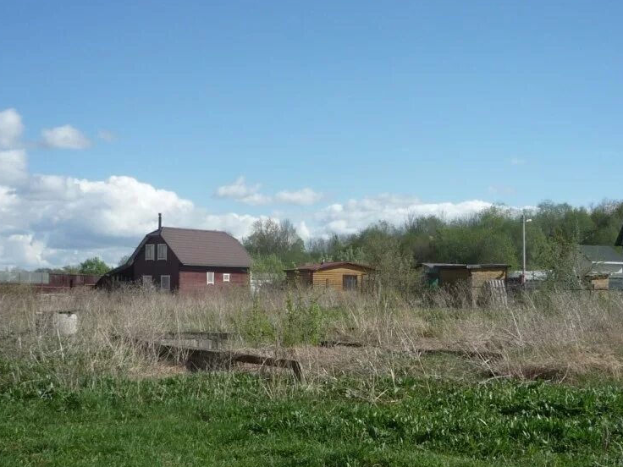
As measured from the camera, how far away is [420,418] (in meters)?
10.2

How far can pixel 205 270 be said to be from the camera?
61.0 meters

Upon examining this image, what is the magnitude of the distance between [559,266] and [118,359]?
2072 centimetres

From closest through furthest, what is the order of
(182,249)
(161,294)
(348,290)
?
(348,290), (161,294), (182,249)

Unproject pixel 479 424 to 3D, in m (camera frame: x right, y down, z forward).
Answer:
(2.03, 2.31, 9.66)

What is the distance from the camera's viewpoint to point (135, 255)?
6332 centimetres

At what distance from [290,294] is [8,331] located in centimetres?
651

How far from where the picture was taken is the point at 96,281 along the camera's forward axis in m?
59.5

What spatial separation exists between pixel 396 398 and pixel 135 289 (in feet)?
86.3

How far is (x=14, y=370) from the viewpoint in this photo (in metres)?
15.3

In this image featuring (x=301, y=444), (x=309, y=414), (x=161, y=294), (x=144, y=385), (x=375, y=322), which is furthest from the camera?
(x=161, y=294)

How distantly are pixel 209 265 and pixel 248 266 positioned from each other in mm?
3460

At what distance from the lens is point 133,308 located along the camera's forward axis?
78.9ft

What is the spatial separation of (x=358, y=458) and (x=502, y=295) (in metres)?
15.2

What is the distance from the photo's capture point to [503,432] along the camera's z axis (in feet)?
30.5

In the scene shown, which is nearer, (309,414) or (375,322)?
(309,414)

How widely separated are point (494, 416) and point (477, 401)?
128cm

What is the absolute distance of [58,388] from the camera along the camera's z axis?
13.7m

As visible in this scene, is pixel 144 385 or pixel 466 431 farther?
pixel 144 385

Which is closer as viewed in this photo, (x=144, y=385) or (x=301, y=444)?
(x=301, y=444)

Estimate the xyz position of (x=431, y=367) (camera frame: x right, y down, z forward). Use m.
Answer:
(2.19, 2.45, 14.70)

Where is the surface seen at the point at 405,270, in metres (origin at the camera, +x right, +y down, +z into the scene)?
(4.23, 1.67, 36.42)

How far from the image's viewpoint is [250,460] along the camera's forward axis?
833 cm
